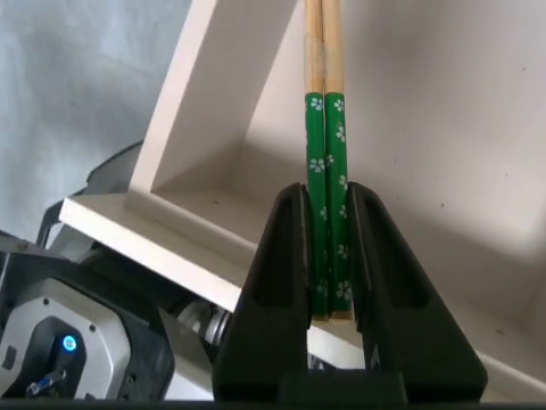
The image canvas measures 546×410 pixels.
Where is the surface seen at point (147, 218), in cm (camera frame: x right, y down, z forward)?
(-9.6, 1.0, 29.3)

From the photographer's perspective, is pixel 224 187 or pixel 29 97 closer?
pixel 224 187

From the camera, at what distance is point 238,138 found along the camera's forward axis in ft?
1.33

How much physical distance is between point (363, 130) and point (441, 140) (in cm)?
7.9

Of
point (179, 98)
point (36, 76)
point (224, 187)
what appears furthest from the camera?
point (36, 76)

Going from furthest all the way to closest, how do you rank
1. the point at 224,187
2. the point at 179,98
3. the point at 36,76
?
1. the point at 36,76
2. the point at 224,187
3. the point at 179,98

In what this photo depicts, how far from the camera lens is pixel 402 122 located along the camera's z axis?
372mm

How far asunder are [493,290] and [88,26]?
97.7 centimetres

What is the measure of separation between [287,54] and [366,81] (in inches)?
3.54

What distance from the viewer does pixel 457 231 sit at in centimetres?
36.4

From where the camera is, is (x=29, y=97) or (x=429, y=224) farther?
(x=29, y=97)

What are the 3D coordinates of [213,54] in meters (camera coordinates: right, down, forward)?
(-0.048, -0.123, 0.306)

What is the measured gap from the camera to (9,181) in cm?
105.3

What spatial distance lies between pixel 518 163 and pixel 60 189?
1028 millimetres

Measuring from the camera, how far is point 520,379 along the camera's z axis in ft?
0.73

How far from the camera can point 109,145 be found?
2.973ft

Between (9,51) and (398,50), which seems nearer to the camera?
(398,50)

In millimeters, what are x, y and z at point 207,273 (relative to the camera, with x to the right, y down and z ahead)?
(-41, 44, 240)

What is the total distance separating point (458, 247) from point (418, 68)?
186mm

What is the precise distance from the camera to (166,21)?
825 mm

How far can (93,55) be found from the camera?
2.923 ft

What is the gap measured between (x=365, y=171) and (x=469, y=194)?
0.345ft

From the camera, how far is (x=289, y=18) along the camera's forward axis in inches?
15.29
